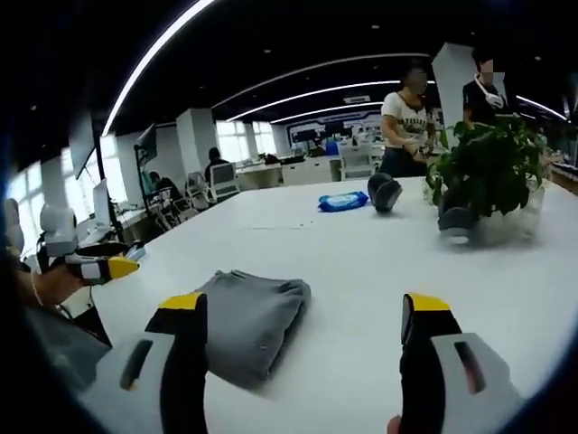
Need depth of the spot at <404, 155> from the camera. Report lengths in millimeters.
Answer: 1065
Give me the depth of the spot at <435, 291>. Report lengths in millimeters.
Answer: 229
how far apart the spot at <241, 232> and the spot at <433, 267>
Report lengths in millimeters.
Answer: 560
Estimate the camera's range to the spot at <249, 278>. Report lengths in millimeters.
Answer: 318
The spot at <378, 205>: less than 300 millimeters from camera? (yes/no)
Answer: no
